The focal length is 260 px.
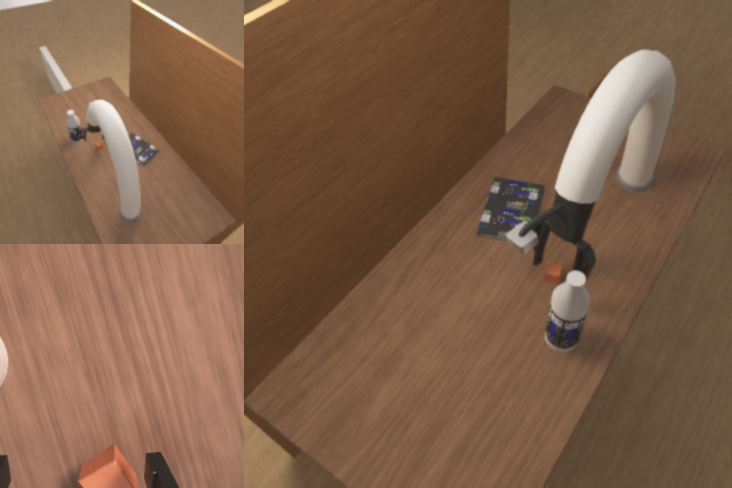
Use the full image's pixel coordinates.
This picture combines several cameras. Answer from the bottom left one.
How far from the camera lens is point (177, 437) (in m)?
0.202

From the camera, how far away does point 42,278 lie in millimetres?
188

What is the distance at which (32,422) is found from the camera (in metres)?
0.196

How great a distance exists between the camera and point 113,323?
0.193 meters

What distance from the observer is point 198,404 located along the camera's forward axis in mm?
200

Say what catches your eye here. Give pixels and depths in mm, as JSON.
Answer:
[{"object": "block", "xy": [108, 480], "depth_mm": 170}]
